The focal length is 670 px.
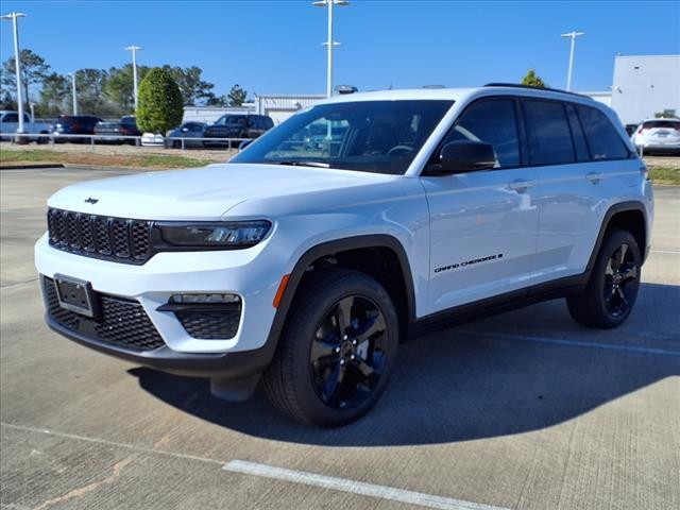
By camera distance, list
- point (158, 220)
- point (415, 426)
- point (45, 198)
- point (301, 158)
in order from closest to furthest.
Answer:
1. point (158, 220)
2. point (415, 426)
3. point (301, 158)
4. point (45, 198)

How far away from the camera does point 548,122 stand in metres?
4.91

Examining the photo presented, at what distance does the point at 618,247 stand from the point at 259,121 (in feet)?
93.4

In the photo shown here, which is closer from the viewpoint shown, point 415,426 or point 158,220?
point 158,220

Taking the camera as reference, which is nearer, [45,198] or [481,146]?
[481,146]

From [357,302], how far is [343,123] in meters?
1.52

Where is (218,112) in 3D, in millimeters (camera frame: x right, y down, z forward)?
(-12466, -14643, 68188)

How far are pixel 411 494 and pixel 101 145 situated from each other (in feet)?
108

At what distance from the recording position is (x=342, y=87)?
5.66 metres

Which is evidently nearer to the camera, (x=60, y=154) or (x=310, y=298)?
(x=310, y=298)

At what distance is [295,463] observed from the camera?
10.7 feet

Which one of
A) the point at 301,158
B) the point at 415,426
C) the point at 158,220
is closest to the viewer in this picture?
the point at 158,220

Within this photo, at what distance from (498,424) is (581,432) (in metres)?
0.44

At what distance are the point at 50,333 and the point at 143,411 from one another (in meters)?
1.80

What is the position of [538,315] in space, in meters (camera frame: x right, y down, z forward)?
(1.78, 0.54, 5.98)

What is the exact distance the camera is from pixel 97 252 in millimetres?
3340

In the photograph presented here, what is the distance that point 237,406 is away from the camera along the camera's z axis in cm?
392

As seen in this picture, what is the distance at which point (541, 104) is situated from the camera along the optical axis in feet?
16.0

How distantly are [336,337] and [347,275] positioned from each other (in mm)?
335

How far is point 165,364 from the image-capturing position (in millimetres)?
3119

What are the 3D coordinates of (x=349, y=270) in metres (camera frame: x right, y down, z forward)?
(0.05, 0.08, 3.55)

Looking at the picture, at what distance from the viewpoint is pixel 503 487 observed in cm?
306

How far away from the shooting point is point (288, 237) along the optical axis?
3111 millimetres
